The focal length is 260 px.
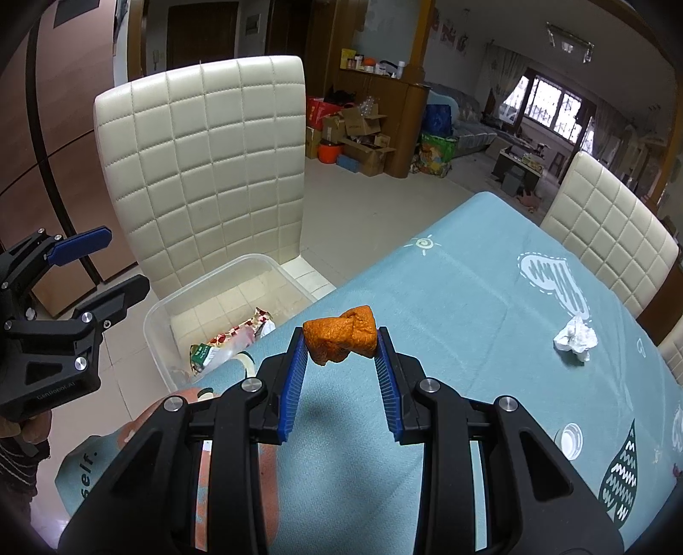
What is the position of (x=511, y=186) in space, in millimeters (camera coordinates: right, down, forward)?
(1925, -989, 2401)

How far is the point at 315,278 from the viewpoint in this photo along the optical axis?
67.1cm

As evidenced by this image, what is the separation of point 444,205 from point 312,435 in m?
2.113

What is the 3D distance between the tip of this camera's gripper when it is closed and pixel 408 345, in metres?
0.107

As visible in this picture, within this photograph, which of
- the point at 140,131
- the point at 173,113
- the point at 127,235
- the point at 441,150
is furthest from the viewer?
the point at 441,150

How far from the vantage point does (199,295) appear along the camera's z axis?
0.426m

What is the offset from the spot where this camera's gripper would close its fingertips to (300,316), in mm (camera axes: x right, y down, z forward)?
(-37, 1, 102)

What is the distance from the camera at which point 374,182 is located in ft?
6.716

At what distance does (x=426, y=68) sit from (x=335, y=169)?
2.390 metres

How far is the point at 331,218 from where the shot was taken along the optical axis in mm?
1631

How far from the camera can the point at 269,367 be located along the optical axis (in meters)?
0.090

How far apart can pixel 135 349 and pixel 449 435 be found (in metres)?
1.247

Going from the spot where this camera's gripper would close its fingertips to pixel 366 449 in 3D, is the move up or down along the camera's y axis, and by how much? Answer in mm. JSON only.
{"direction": "down", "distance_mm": 85}

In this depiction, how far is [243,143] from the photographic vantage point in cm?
40.9

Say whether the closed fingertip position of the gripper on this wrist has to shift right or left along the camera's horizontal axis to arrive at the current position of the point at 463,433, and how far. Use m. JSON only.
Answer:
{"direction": "right", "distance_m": 0.031}

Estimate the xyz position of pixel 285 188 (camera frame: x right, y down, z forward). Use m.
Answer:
(-0.116, -0.181, 0.526)

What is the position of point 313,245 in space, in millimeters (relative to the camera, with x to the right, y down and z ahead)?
(-148, -158, 1439)

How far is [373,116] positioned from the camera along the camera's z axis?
1821mm

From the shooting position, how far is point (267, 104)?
0.387 m

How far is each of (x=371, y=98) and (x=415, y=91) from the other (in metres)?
0.400

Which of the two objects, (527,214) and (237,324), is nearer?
(237,324)

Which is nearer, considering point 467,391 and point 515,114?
point 467,391

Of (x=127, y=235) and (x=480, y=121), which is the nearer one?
(x=127, y=235)

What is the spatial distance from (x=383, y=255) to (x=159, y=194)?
123.1cm

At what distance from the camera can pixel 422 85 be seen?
5.220ft

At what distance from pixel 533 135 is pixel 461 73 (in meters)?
1.975

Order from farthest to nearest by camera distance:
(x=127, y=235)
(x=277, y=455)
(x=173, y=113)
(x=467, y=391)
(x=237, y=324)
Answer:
1. (x=237, y=324)
2. (x=127, y=235)
3. (x=173, y=113)
4. (x=467, y=391)
5. (x=277, y=455)
